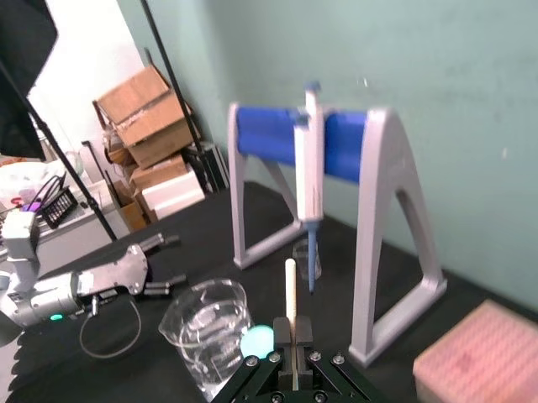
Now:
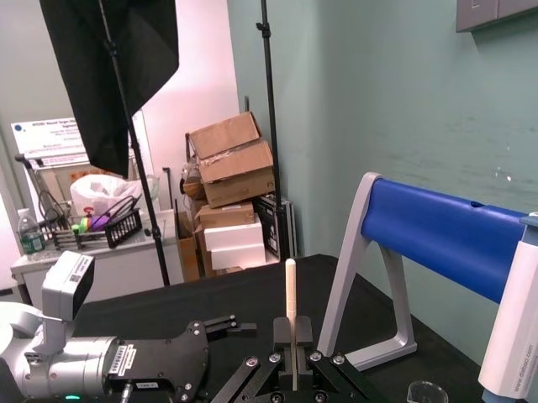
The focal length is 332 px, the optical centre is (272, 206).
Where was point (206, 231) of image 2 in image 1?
[144, 192]
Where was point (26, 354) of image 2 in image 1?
[9, 295]
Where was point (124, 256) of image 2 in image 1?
[69, 233]
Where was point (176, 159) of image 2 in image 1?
[92, 130]
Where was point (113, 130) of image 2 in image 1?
[12, 115]
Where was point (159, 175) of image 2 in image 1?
[79, 149]
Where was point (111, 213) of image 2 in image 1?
[41, 197]
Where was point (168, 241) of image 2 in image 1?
[107, 208]
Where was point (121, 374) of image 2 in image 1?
[87, 292]
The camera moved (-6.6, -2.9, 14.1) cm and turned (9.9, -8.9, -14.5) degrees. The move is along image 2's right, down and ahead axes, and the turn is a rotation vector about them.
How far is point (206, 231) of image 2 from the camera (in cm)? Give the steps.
In image 1: (144, 192)
Lens distortion: small
Without the rotation = (144, 192) rotated by (-9.9, 8.9, 14.5) degrees = (200, 224)
Parallax in y = 224 − 231 = -7 px, too small to triangulate
Depth ≈ 174.3 cm
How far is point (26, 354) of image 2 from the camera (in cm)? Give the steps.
In image 1: (9, 295)
Lens distortion: small
Without the rotation = (9, 295) rotated by (-9.9, 8.9, 14.5) degrees = (56, 286)
Parallax in y = 286 − 354 = -68 px
Pixels from centre = 286 − 206 = 80 px
Depth = (focal length × move down − pixels from centre × move ahead) / parallax = (332 × (-2.9) − 80 × 14.1) / (-68) = (-962.8 − 1128) / (-68) = -2090.8 / (-68) = 30.7 cm
